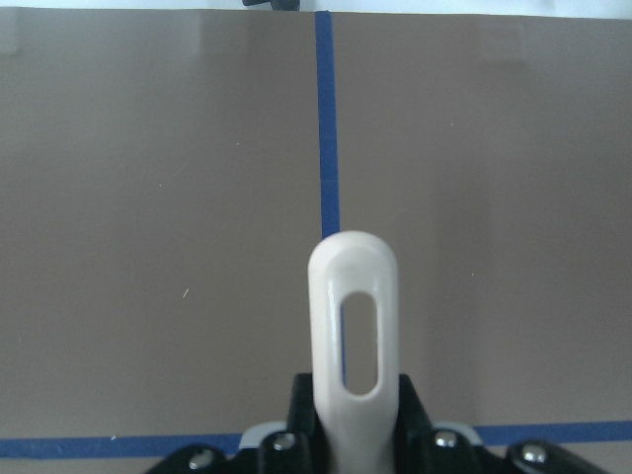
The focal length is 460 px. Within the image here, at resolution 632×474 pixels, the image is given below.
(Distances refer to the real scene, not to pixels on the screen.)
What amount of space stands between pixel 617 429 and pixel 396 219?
15.5 centimetres

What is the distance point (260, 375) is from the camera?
0.755 feet

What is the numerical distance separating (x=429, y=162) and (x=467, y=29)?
0.087 meters

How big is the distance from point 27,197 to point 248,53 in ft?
0.469

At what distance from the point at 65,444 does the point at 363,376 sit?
14.8 centimetres

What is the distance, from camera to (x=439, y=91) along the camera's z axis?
0.859 feet

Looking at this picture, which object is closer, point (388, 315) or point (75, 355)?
point (388, 315)

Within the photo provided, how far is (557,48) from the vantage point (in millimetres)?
270

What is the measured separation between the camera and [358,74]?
10.31 inches

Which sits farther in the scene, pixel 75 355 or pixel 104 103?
pixel 104 103

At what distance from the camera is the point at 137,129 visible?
0.250m

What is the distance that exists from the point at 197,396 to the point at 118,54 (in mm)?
192

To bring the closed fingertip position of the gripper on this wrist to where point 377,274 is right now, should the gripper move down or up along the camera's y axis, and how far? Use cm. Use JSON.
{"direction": "up", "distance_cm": 4.7}

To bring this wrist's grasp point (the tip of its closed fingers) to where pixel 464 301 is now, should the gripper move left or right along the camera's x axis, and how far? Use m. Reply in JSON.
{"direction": "right", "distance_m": 0.065}

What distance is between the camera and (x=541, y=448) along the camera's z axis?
104mm

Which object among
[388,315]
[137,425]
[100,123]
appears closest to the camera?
[388,315]

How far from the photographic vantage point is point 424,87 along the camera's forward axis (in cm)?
26.2

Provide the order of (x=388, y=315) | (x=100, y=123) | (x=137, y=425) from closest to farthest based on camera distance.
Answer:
1. (x=388, y=315)
2. (x=137, y=425)
3. (x=100, y=123)

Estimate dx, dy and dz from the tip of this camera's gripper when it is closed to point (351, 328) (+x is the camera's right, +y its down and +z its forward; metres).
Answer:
(0.005, -0.012, 0.071)

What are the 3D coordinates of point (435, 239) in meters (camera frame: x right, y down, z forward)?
(0.064, 0.000, 0.246)

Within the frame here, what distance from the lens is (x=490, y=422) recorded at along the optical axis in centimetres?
23.1

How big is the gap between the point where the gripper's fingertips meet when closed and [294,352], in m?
0.076

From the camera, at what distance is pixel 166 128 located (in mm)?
251

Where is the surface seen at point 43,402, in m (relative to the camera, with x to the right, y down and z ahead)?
(-0.134, 0.080, 0.224)

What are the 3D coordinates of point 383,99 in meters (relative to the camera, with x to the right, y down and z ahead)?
(0.038, -0.079, 0.260)

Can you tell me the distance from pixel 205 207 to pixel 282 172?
45 mm

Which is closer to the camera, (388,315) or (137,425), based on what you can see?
(388,315)
